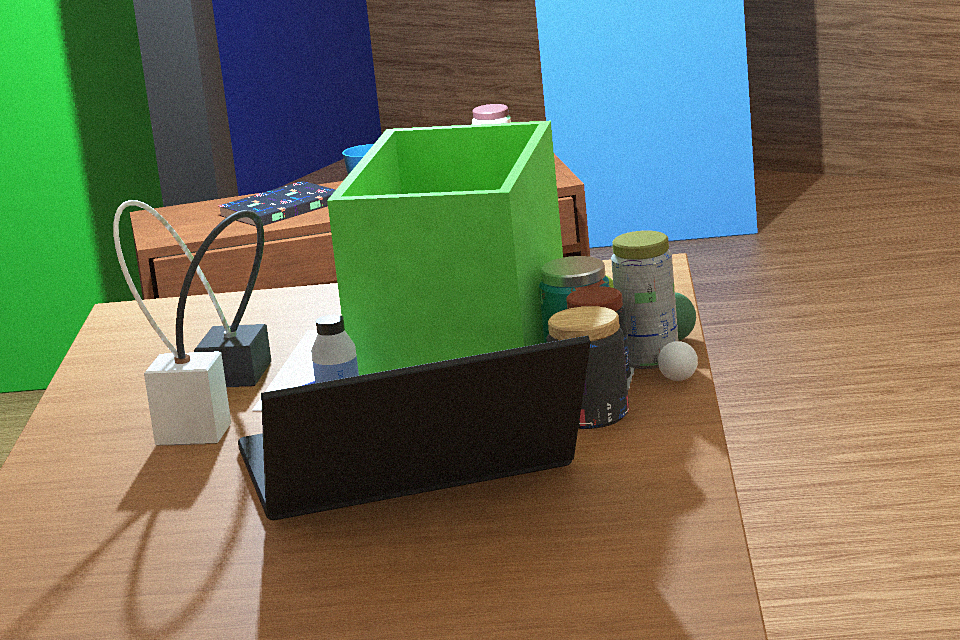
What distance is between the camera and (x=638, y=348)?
8.188 feet

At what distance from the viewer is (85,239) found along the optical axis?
479.8 cm

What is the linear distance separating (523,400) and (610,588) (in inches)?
9.41

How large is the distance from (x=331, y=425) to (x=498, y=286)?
40.4 centimetres

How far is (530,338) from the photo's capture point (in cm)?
252.1

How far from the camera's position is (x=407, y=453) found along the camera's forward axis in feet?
7.165

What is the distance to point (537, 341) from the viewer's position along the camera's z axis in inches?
100.95

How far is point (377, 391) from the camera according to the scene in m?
2.094

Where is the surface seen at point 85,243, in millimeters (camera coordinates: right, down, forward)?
(-830, -161, 4801)

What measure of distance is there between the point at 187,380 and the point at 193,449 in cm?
7.5

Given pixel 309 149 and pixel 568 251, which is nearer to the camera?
pixel 568 251

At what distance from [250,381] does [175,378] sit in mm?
186

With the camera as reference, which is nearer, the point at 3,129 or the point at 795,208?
the point at 3,129

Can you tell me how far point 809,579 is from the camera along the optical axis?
3.684m

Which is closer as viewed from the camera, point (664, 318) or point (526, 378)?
point (526, 378)

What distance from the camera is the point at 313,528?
218.9cm

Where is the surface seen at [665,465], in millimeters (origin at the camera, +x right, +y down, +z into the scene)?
(183, 143, 2251)
